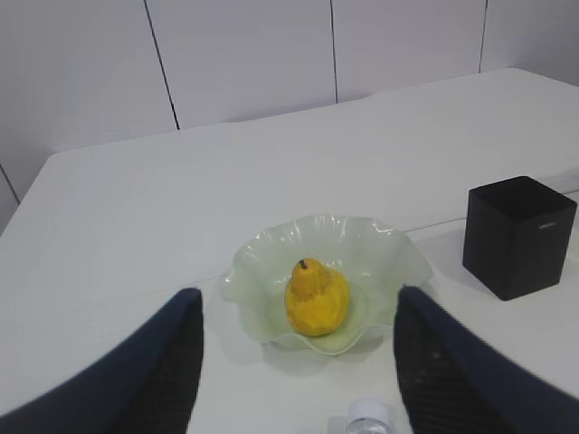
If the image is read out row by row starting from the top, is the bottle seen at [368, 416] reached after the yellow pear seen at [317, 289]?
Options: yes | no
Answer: yes
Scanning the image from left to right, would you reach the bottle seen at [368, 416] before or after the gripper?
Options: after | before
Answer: after
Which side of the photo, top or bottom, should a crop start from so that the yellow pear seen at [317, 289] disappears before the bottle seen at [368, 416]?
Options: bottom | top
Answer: top
